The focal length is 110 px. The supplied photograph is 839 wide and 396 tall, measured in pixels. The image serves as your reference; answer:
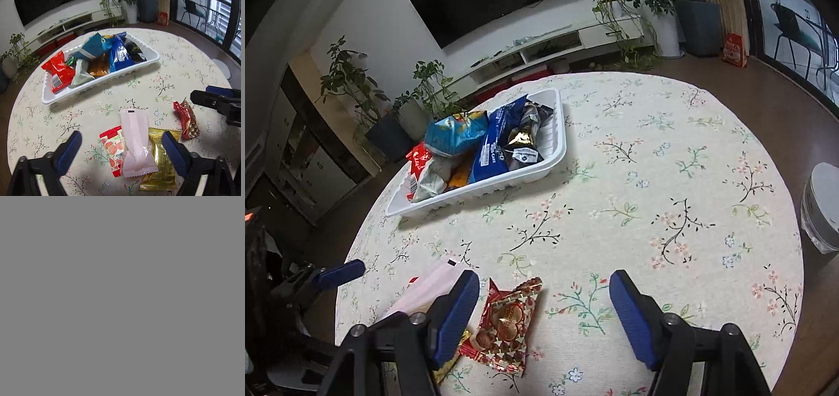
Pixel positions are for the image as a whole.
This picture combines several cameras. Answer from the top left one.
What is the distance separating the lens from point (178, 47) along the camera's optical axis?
310mm

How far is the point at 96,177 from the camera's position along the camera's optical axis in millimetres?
132

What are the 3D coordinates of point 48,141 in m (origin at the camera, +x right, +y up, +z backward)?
(-0.145, -0.086, -0.172)

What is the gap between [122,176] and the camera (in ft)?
0.427

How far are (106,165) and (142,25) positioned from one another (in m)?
2.161

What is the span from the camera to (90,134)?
0.176 m

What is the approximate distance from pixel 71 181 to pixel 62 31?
2.077 meters

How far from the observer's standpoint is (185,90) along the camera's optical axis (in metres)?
0.206

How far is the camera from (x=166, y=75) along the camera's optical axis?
0.774 feet

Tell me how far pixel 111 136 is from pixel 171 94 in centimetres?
14.2

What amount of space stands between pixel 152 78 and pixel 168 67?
0.211 feet

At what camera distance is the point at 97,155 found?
0.154 meters

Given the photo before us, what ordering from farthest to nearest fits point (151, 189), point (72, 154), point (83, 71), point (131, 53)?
point (131, 53) → point (83, 71) → point (151, 189) → point (72, 154)

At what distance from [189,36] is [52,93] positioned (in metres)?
2.112

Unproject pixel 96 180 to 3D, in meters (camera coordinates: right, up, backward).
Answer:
(-0.037, -0.125, -0.129)

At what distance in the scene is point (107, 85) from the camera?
0.235 metres

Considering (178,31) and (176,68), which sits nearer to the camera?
(176,68)

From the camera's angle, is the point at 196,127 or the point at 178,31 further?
the point at 178,31

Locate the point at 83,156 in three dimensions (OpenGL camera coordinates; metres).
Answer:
(-0.061, -0.096, -0.154)

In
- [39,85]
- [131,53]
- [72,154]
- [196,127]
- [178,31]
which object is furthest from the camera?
[178,31]

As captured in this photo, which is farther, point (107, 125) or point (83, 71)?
point (83, 71)

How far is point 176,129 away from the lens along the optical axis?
16.2 centimetres

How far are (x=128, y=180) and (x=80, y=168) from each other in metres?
0.079
